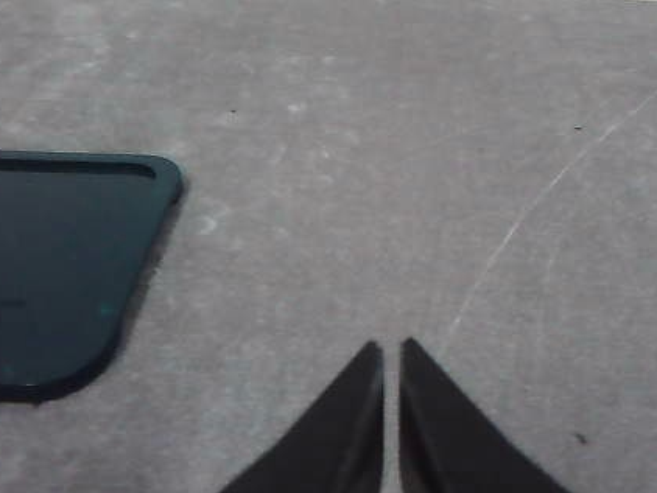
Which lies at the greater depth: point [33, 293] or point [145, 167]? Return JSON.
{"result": "point [145, 167]"}
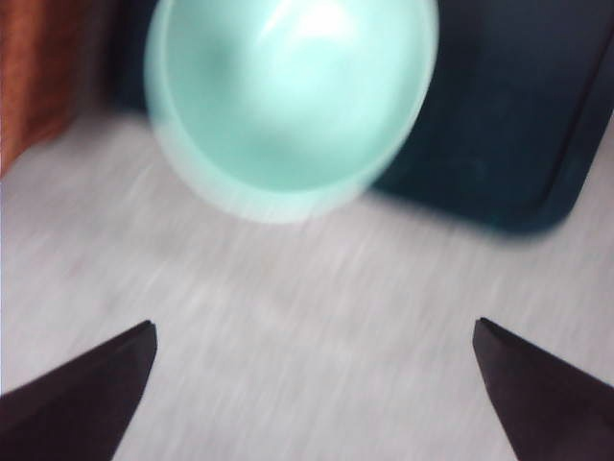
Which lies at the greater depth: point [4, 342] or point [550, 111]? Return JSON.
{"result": "point [4, 342]"}
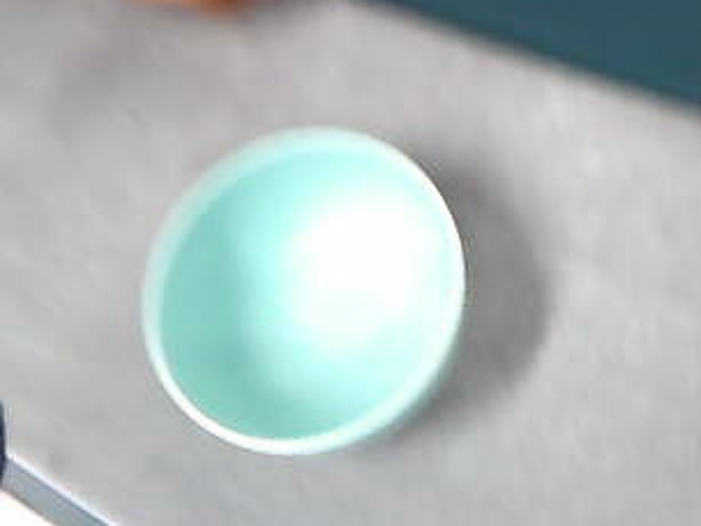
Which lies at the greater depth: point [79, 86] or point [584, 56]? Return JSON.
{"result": "point [79, 86]"}
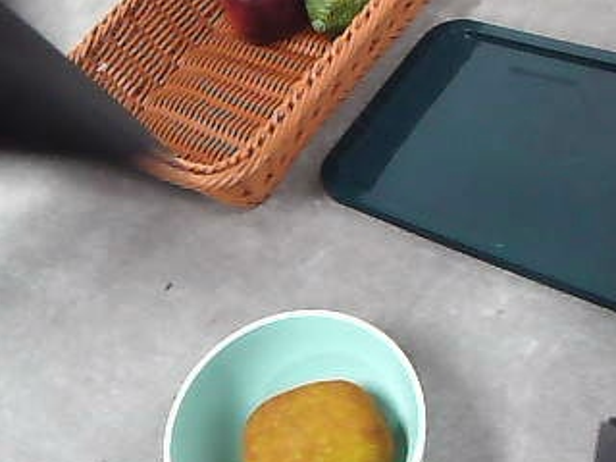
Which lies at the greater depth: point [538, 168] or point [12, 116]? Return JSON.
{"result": "point [538, 168]"}
